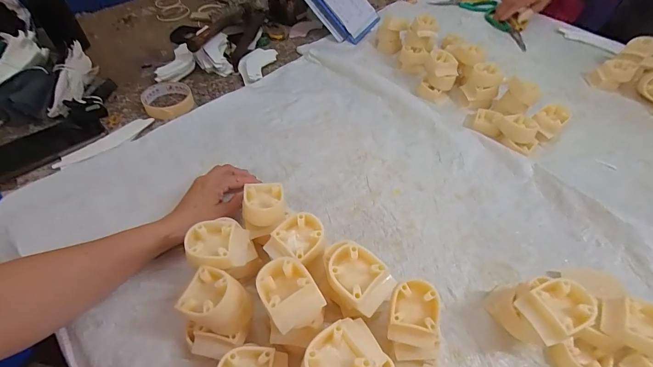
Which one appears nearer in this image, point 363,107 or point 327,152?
point 327,152

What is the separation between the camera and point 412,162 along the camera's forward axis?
534mm

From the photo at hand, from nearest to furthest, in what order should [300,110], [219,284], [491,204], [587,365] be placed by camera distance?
[219,284]
[587,365]
[491,204]
[300,110]

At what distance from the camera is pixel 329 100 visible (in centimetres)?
62.1

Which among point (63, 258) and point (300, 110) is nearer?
point (63, 258)

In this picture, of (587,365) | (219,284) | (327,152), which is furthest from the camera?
(327,152)

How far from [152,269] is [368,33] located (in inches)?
27.77

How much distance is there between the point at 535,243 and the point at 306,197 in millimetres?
319

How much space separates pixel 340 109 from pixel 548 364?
468 millimetres

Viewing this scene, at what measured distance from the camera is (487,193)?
495 mm

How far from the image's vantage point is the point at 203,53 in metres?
0.666

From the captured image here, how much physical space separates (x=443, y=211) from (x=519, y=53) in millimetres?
535

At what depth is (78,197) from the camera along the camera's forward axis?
459 mm

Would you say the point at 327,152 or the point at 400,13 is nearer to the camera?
the point at 327,152

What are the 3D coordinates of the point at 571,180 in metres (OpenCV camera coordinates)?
(0.376, -0.005, 0.506)

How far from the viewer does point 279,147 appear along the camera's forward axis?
0.539 meters

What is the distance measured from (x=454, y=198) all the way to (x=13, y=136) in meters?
0.716

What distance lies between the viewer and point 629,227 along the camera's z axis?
433 millimetres

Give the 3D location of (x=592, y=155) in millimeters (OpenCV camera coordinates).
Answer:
(444, -46, 550)

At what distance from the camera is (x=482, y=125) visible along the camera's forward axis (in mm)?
575

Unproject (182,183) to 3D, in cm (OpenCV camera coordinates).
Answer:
(-21.1, 0.0, 48.3)

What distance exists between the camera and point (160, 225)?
0.383 m

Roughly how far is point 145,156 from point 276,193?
25.8cm
